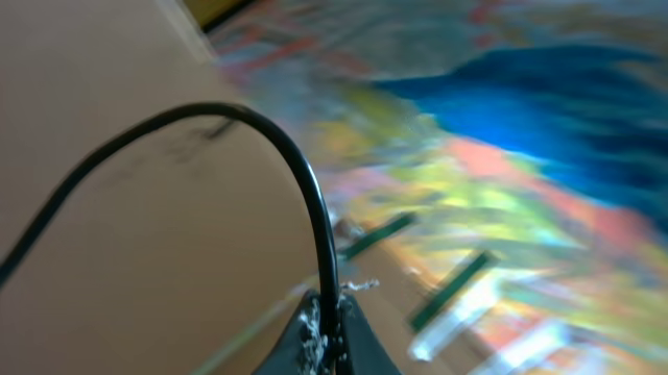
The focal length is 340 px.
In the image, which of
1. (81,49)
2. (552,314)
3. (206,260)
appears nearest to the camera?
(81,49)

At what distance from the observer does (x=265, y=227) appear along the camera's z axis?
0.774 m

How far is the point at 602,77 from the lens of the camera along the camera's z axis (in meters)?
1.154

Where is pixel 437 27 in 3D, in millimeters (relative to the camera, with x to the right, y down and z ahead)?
(455, -711, 1490)

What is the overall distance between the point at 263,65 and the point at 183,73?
4.368ft

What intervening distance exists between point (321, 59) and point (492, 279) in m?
1.191

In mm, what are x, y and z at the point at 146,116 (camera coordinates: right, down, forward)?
(-263, -101, 470)

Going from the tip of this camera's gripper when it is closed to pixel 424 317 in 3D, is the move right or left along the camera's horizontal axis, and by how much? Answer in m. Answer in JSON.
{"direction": "right", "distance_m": 0.244}

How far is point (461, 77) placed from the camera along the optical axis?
1320 millimetres

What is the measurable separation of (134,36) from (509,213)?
1011 mm

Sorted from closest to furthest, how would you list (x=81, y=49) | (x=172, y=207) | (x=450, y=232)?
1. (x=81, y=49)
2. (x=172, y=207)
3. (x=450, y=232)

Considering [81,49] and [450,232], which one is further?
[450,232]

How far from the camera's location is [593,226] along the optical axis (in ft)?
3.049

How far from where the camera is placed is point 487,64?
4.319ft

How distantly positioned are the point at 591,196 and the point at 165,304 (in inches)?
45.55

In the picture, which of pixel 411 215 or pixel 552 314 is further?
pixel 411 215

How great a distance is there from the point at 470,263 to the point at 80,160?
0.925 m

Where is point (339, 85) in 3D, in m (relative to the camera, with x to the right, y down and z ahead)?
(0.021, -0.446, 1.475)

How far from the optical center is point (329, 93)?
146.8cm

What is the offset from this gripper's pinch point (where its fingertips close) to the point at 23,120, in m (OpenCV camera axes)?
(-0.360, -0.113, 0.293)

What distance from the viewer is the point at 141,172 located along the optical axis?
0.515 metres

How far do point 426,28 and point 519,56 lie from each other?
42.3cm

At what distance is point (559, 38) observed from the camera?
1.287m

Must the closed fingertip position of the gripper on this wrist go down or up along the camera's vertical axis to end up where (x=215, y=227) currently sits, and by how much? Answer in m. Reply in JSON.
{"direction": "down", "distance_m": 0.045}

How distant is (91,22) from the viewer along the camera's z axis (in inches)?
14.84

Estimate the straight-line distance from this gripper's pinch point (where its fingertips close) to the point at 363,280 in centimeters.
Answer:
95.8

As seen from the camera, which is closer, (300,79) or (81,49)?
(81,49)
